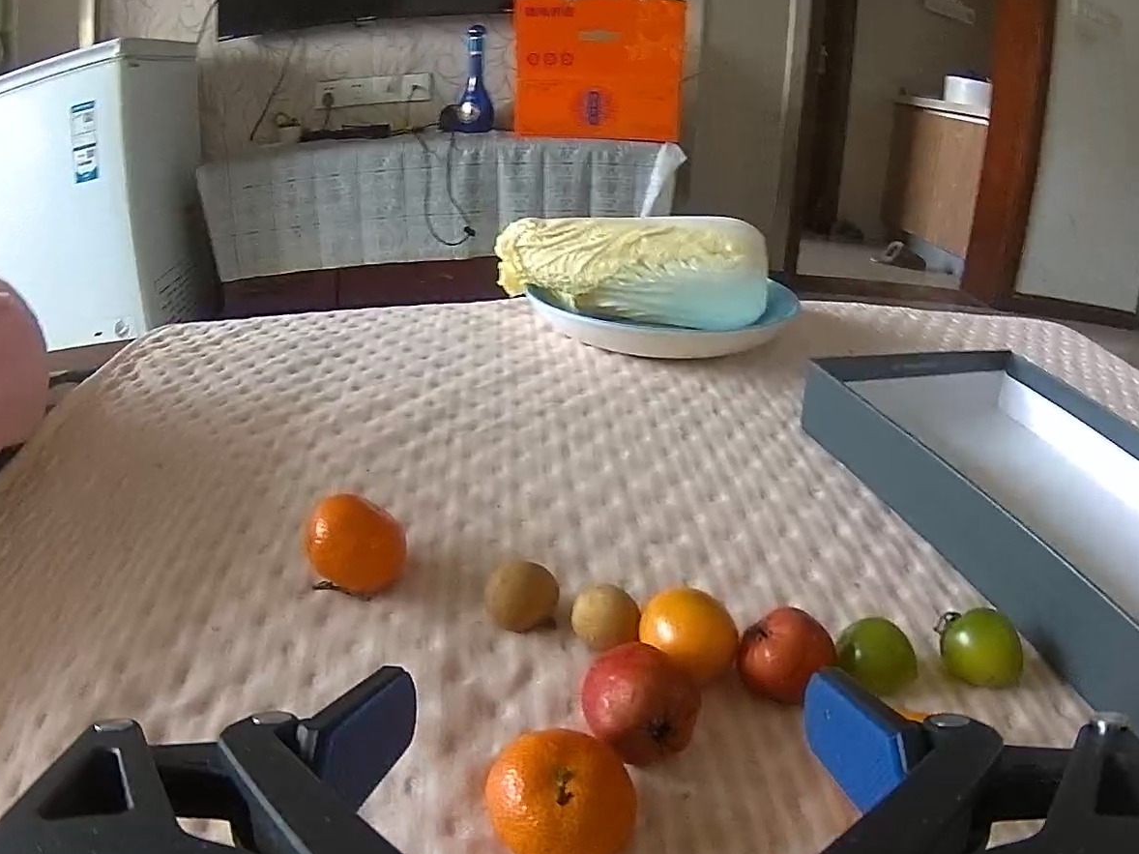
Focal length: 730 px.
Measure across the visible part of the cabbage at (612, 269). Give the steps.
Physical span: about 19.3 cm
Endpoints: (500, 265), (767, 275)
Apparent span = sqrt((767 - 500)^2 + (275 - 265)^2) = 267 px
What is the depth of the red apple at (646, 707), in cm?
21.6
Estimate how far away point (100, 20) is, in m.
1.396
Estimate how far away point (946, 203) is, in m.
2.821
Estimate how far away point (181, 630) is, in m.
0.238
